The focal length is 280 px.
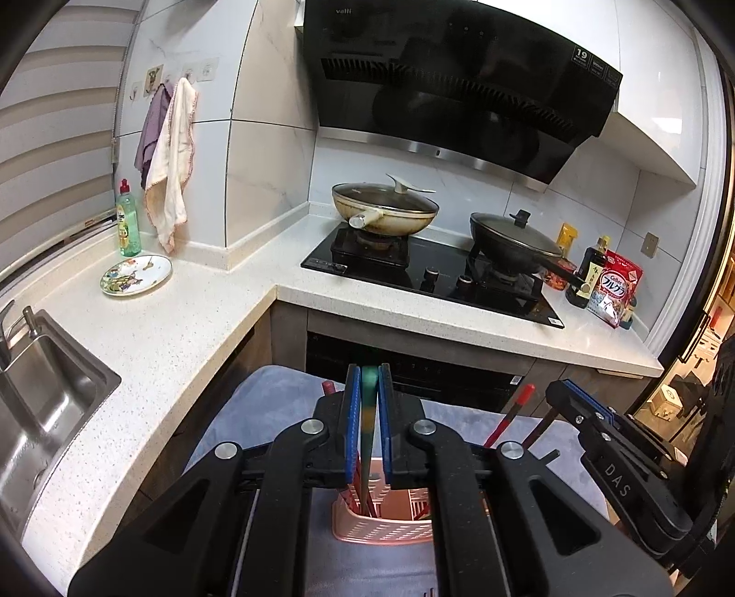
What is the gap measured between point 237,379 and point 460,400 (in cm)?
58.9

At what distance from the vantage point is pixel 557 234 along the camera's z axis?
1002 mm

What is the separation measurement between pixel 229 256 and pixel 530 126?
3.202 feet

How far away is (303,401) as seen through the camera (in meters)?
0.43

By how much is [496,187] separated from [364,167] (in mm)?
525

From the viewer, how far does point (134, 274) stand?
0.52 metres

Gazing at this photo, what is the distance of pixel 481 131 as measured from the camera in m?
0.77

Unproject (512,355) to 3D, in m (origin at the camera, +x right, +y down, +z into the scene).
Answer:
(0.362, 0.144, 0.635)

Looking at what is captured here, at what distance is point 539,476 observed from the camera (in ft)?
0.17

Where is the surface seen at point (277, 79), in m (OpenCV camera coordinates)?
(-0.239, -0.576, 0.552)

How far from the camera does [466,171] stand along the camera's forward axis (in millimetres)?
959

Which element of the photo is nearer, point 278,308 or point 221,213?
point 221,213

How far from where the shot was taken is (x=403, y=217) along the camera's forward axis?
0.71m

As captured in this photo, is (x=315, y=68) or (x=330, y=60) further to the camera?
(x=315, y=68)

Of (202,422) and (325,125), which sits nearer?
(202,422)

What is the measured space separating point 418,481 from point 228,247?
0.68 metres

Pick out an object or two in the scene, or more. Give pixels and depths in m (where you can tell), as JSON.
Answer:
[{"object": "green chopstick", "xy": [368, 427]}, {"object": "painted plate", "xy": [135, 274], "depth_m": 0.517}, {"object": "pink slotted utensil basket", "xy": [381, 528], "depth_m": 0.196}, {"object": "red chopstick", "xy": [510, 416], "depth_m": 0.226}, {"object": "soap bottle", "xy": [128, 225]}, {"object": "steel sink", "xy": [41, 413]}]

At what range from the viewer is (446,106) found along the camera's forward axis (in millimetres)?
726
